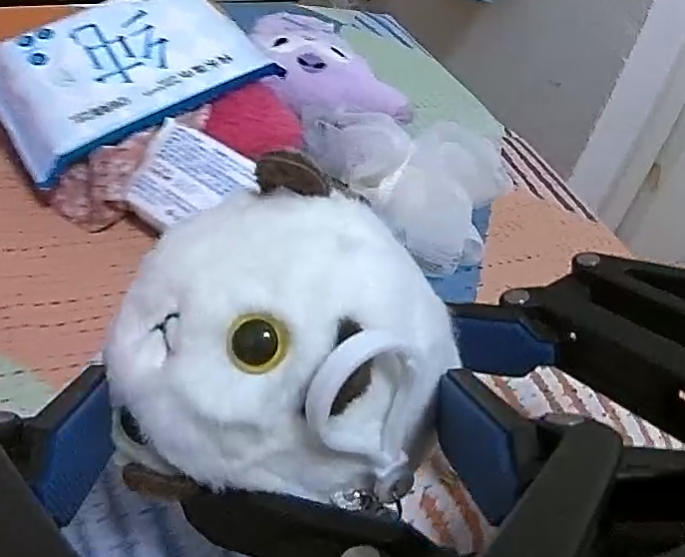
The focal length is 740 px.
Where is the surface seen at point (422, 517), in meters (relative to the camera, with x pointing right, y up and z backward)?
(0.027, -0.079, -0.238)

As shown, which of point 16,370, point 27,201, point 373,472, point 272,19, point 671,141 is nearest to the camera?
point 373,472

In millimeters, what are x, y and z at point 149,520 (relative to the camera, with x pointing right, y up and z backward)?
(-57, -74, -213)

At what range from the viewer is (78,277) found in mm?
275

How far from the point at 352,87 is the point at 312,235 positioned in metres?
0.246

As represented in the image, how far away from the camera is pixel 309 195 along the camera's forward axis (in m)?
0.156

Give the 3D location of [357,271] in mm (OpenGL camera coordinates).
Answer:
(3, 1, -144)

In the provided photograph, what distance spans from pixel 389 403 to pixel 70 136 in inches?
7.90

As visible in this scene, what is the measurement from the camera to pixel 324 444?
0.132 metres

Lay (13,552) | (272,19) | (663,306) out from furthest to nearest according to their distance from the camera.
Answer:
(272,19) > (663,306) > (13,552)

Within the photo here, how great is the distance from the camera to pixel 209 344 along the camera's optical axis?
134 millimetres

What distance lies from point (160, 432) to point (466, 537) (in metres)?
0.141

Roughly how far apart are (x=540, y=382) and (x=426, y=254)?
0.242 feet

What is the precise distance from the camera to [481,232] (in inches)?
14.39

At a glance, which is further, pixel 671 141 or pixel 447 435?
pixel 671 141

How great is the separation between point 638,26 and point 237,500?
0.822 m

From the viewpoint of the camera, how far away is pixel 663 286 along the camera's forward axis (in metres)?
0.190

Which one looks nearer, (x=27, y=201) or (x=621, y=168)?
(x=27, y=201)

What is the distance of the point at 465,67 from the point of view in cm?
109.1

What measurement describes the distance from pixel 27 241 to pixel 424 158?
171mm

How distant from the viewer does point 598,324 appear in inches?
6.95

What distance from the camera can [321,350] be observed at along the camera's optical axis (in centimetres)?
13.4

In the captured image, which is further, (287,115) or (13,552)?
(287,115)
